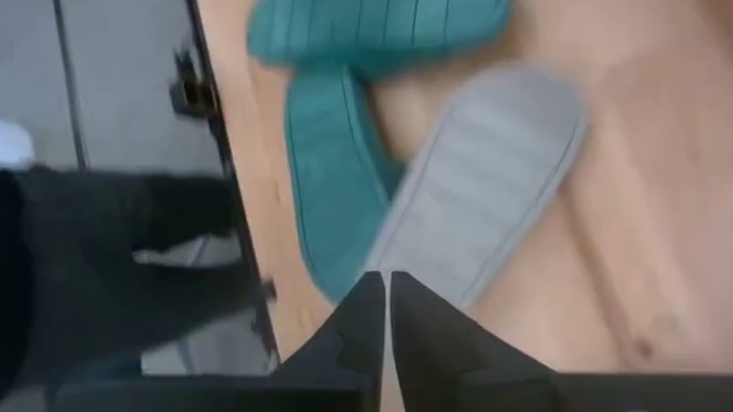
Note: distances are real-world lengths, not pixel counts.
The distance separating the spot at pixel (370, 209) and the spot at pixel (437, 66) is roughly 148 mm.
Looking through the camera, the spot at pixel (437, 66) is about 380 mm away.
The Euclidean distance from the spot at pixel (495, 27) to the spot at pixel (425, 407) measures 297 mm.
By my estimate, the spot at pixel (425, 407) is 76 mm from the camera.
